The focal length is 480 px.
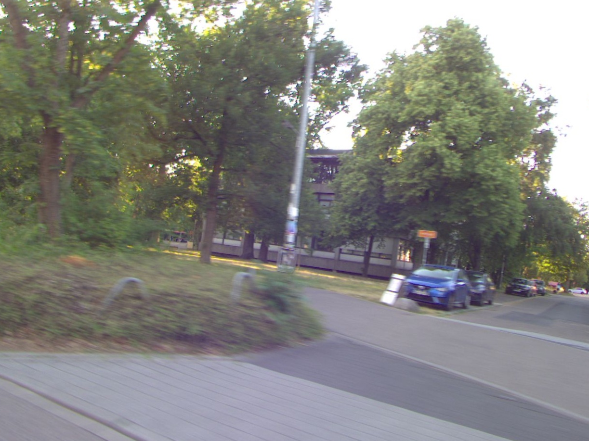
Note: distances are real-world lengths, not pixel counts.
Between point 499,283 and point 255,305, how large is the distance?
55706mm

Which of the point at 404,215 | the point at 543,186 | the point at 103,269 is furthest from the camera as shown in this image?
the point at 543,186

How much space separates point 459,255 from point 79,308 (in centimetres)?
4357

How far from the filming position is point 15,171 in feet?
91.9

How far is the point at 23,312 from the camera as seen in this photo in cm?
600

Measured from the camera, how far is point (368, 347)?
7143mm

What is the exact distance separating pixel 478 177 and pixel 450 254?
21881 millimetres

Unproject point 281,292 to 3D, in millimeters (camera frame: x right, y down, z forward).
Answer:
(-199, 1044, 7088)

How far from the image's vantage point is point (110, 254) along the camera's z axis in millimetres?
10955

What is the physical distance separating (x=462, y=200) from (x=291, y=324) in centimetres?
2155

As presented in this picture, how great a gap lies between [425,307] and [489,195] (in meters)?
13.2

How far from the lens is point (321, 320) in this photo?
27.0 ft

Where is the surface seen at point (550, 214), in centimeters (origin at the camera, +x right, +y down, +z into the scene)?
(1845, -43, 3395)

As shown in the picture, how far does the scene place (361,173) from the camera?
28777mm

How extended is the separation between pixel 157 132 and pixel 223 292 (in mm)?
14092

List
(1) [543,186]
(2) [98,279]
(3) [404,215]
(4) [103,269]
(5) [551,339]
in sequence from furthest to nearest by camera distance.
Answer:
(1) [543,186]
(3) [404,215]
(5) [551,339]
(4) [103,269]
(2) [98,279]

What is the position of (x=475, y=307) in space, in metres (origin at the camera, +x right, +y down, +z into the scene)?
(7.54, 3.47, 19.44)

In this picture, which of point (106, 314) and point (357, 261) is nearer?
point (106, 314)

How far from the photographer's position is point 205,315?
21.0ft

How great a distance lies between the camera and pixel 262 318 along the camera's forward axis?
21.7 feet

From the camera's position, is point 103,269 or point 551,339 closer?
point 103,269

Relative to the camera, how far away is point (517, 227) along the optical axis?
28.4 m
